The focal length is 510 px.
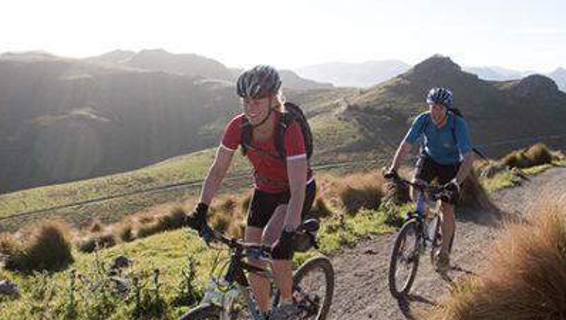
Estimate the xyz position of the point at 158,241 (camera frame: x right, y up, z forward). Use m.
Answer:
(-3.59, -2.42, 15.87)

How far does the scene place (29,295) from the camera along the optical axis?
34.4ft

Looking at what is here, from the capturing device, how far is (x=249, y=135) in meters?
5.67

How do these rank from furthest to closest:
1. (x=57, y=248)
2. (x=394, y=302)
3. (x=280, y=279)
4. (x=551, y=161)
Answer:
1. (x=551, y=161)
2. (x=57, y=248)
3. (x=394, y=302)
4. (x=280, y=279)

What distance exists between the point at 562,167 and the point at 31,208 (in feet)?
173

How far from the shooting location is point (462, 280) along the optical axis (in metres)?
5.51

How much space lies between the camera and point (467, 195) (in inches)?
601

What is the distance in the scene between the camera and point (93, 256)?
14387 mm

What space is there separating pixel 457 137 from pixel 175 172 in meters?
66.8

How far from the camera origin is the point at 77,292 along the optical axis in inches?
377

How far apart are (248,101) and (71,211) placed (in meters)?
52.3

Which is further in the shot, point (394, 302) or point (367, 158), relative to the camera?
point (367, 158)

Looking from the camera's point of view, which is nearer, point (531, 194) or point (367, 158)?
point (531, 194)

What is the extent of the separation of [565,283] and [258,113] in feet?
11.4

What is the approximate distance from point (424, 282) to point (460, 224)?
5.13 metres

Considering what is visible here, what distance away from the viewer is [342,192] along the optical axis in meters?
17.6

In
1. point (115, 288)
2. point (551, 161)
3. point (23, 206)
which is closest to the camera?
point (115, 288)

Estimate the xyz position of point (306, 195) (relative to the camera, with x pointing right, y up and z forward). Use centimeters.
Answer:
(29, -40, 576)

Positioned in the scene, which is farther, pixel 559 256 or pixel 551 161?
pixel 551 161

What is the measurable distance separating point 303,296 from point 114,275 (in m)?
5.56

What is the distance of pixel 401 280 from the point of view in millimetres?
8220

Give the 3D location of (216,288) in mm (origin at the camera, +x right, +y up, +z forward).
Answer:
(-640, -1306, 5349)

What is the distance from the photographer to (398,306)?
7804mm
